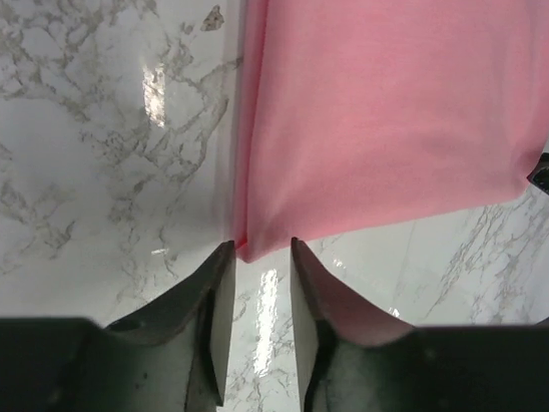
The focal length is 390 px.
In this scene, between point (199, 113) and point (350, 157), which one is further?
point (350, 157)

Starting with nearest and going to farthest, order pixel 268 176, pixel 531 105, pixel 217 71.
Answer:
pixel 217 71 → pixel 268 176 → pixel 531 105

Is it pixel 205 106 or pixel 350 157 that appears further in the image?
pixel 350 157

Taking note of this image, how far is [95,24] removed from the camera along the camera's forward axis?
0.343 ft

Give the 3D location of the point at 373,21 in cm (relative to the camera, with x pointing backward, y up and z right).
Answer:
(-14.6, 6.9, 3.7)

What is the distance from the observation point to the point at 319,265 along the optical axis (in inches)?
4.66

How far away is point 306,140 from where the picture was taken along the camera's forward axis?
0.497ft

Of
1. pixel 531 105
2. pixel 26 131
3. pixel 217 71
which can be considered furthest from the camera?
pixel 531 105

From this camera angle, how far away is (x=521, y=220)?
1.013 ft

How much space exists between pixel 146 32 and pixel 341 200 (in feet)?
0.34

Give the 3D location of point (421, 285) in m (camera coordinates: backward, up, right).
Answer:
(-0.265, -0.053, 0.098)

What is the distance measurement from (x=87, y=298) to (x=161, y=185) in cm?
4.8

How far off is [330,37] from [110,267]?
0.368ft

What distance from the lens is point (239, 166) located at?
0.15m

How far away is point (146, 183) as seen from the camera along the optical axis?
131 mm

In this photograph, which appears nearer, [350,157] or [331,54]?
[331,54]

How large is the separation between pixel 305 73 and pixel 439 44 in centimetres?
7.2

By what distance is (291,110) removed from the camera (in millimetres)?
142

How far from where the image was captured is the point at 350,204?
0.592 ft

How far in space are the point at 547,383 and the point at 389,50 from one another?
147mm

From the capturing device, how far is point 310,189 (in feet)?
0.53

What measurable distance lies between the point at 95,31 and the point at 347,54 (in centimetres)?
8.6

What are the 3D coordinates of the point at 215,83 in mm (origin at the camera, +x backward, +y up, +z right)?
(-130, 41, -20)
